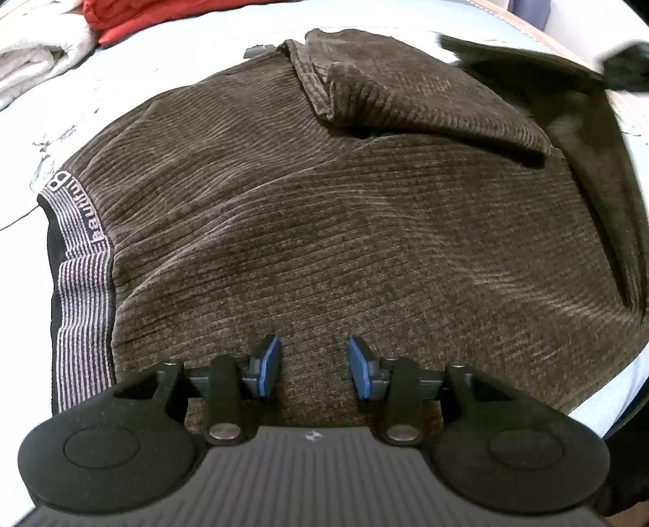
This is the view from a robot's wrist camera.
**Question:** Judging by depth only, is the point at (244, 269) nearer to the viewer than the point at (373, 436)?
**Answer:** No.

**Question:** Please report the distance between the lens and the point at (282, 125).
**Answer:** 0.230 metres.

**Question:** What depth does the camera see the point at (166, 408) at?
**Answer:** 0.066 metres.

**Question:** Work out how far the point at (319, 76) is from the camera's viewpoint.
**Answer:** 0.252 metres.

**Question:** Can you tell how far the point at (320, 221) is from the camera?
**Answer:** 0.180 metres.

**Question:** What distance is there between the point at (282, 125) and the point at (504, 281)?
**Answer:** 0.208 metres.

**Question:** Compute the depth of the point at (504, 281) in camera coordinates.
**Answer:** 0.173 metres.

